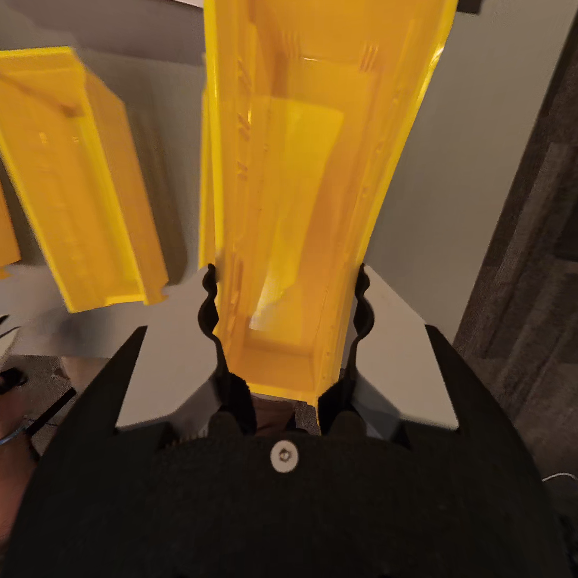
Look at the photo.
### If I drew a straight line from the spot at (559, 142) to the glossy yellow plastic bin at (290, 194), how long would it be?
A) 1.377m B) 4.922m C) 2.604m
A)

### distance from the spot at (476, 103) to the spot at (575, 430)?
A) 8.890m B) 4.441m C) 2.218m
C)

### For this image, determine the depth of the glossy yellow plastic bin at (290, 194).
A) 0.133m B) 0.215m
B)

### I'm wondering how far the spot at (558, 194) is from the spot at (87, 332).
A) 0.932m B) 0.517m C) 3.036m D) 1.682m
D)

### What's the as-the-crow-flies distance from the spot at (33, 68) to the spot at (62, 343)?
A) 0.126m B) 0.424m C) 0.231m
B)

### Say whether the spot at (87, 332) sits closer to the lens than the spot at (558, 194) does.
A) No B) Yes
B)

